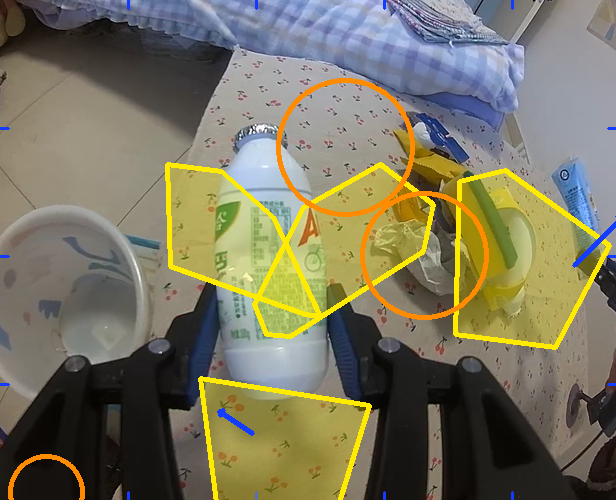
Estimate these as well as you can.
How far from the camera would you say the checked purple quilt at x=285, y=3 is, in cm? The camera depth at the checked purple quilt at x=285, y=3 is 36.3 centimeters.
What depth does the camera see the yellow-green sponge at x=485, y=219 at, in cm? By my estimate, the yellow-green sponge at x=485, y=219 is 19.7 centimeters from the camera.
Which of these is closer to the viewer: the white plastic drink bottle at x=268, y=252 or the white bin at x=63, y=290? Between the white plastic drink bottle at x=268, y=252 and the white bin at x=63, y=290, the one closer to the camera is the white plastic drink bottle.
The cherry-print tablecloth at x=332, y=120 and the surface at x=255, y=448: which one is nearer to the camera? The cherry-print tablecloth at x=332, y=120 and the surface at x=255, y=448 differ in depth, and the closer of them is the surface at x=255, y=448.
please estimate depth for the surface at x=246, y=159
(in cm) The surface at x=246, y=159 sits 11.1 centimeters from the camera.
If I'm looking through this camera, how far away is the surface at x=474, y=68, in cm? From the viewpoint of this photo, the surface at x=474, y=68 is 32.1 centimeters away.
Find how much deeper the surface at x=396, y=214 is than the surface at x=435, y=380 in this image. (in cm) The difference in camera distance, the surface at x=396, y=214 minus the surface at x=435, y=380, is 22.4 centimeters.
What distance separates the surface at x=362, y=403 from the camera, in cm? Relative to the camera, the surface at x=362, y=403 sits at a depth of 6.8 centimeters.
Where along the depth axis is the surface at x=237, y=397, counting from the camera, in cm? The surface at x=237, y=397 appears at a camera distance of 18.7 centimeters.
